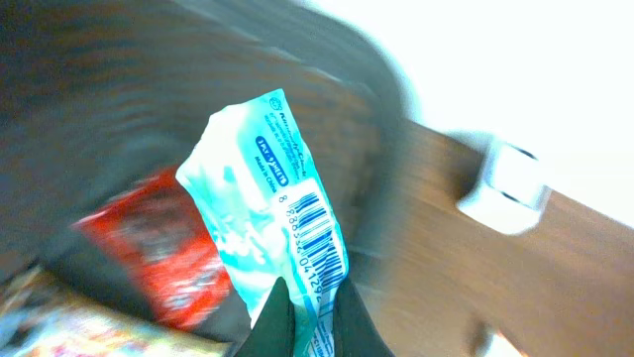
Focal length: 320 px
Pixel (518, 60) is 18.7 cm above the table.
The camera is 43.9 cm above the table.
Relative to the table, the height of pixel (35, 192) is 0.0 cm.
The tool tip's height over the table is 34.2 cm.
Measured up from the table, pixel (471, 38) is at 18.1 cm.
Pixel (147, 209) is 2.3 cm above the table.
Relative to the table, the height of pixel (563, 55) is 22.1 cm.
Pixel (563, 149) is 9.3 cm above the table.
